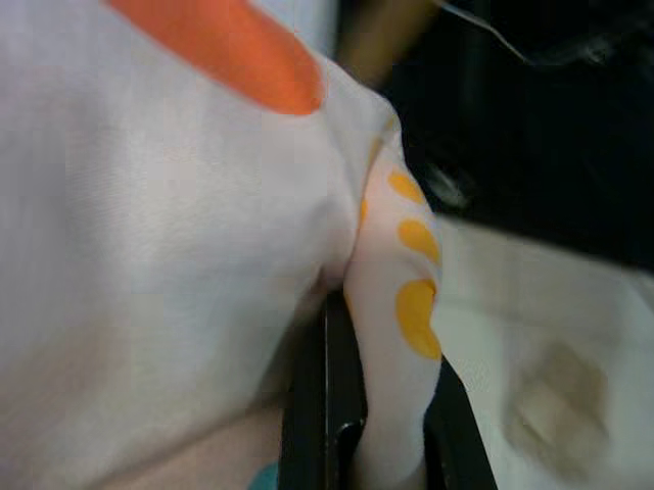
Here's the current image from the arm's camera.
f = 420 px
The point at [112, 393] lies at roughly 6.8 cm from the camera.
